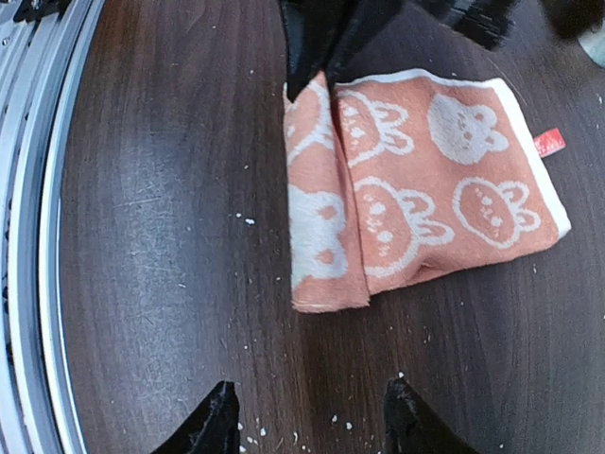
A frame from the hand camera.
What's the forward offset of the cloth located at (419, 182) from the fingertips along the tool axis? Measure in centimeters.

Approx. 10.6 centimeters.

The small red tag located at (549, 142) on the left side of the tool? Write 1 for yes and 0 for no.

0

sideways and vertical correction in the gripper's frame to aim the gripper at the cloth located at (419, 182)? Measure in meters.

0.061 meters to the right, then 0.040 meters up.

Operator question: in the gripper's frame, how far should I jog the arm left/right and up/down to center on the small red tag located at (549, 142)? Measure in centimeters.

19.8 centimeters to the right, then 6.7 centimeters up.

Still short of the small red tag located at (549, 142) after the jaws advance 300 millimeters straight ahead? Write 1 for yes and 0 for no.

0

